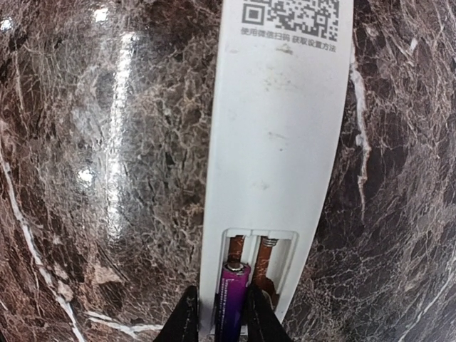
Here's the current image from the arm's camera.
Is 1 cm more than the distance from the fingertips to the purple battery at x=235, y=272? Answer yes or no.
No
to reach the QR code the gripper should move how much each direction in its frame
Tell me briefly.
You'd move 2.2 cm right, 10.1 cm up and 0.0 cm forward.
